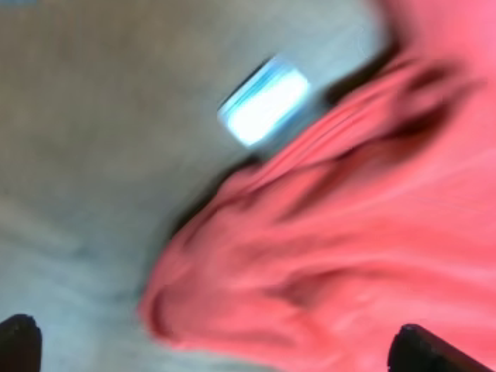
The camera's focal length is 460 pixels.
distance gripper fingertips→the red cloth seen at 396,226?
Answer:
Approx. 15.6 cm.
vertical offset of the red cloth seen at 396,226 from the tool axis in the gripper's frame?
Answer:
Down: 4.7 cm.
